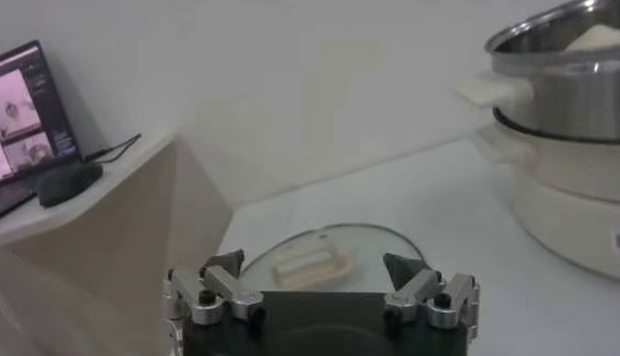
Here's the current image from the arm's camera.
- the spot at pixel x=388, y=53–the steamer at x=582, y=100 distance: 41.6 centimetres
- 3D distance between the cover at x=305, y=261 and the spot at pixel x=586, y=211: 28.3 centimetres
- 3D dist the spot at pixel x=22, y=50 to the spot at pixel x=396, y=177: 74.3 centimetres
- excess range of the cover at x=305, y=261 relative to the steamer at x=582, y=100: 15.3 centimetres
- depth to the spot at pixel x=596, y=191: 30.4 centimetres
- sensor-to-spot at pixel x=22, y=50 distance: 65.0 centimetres
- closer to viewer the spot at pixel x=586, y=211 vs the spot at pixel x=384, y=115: The spot at pixel x=586, y=211
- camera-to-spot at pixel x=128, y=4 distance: 63.3 centimetres
